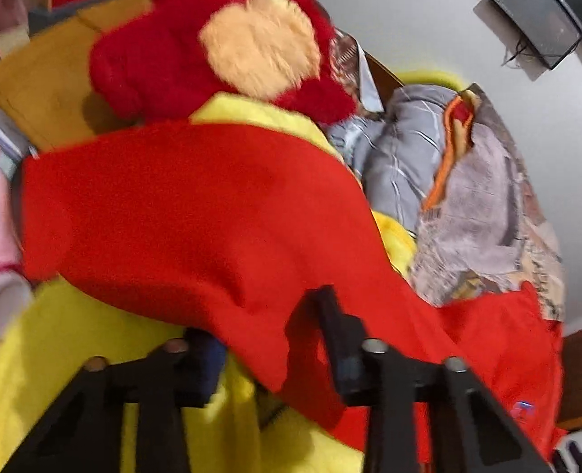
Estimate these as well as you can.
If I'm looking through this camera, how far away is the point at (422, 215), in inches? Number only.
12.9
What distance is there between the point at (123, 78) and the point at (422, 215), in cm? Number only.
35.0
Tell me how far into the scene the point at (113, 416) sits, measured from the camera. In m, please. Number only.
0.049
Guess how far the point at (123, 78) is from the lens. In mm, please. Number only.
142
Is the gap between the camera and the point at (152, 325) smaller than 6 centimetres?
No.
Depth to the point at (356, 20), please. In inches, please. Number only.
38.2
